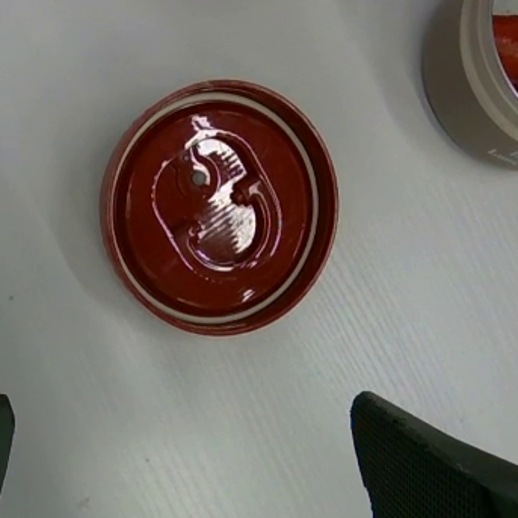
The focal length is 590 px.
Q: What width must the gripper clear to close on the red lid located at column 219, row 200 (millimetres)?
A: 115 mm
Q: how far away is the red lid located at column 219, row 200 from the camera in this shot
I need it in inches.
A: 11.1 in
